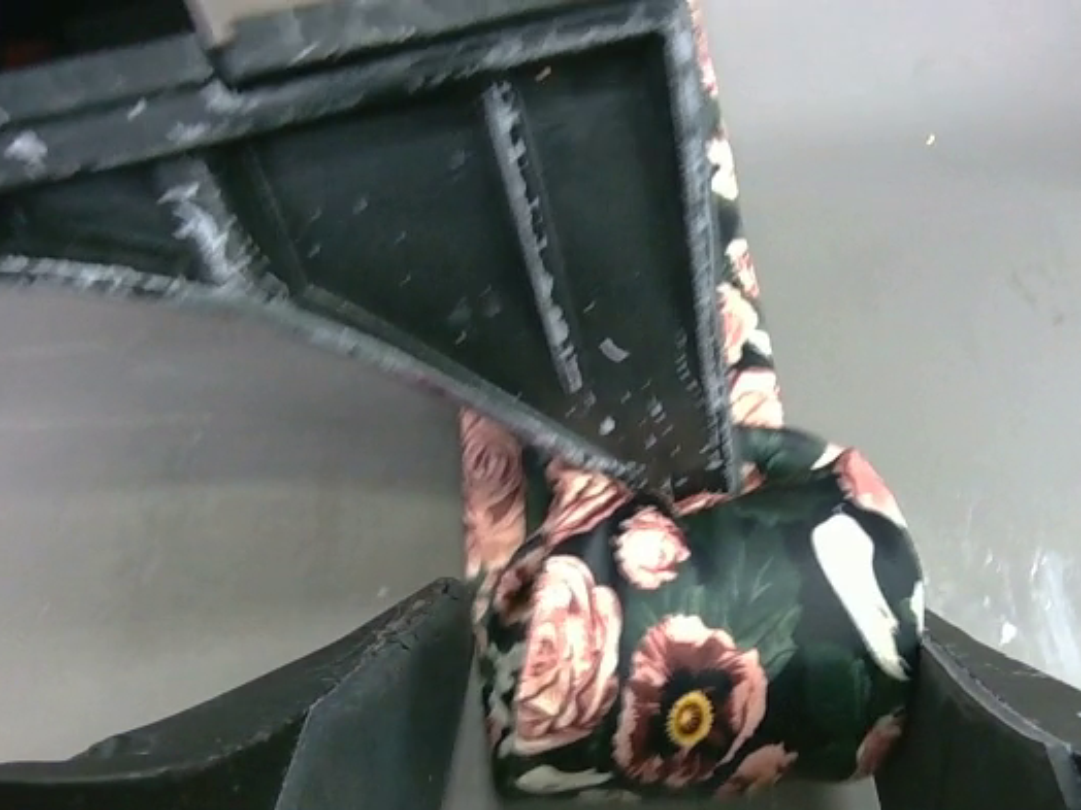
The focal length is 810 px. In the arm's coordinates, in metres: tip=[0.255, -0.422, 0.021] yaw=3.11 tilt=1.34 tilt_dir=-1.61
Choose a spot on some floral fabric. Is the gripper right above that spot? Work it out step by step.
Floral fabric: pixel (712, 644)
Going straight down, the gripper lands at: (657, 599)
Gap right in the picture ≈ 0.007 m
Gap up in the picture ≈ -0.020 m
Picture right, in the arm's axes = (cos(yaw), sin(yaw)) = (cos(3.11), sin(3.11)) = (-1.000, 0.032)
Picture up, in the arm's axes = (-sin(yaw), cos(yaw)) = (-0.032, -1.000)
Move = gap right × picture right + gap up × picture up = 0.007 × (-1.000, 0.032) + (-0.020) × (-0.032, -1.000) = (-0.006, 0.020) m
Goal = tip + move = (0.255, -0.422) + (-0.006, 0.020) = (0.249, -0.402) m
Distance to move = √((-0.006)² + 0.020²) = 0.021 m
Lined up (within 0.02 m)? 0.021 ≥ 0.02, so no
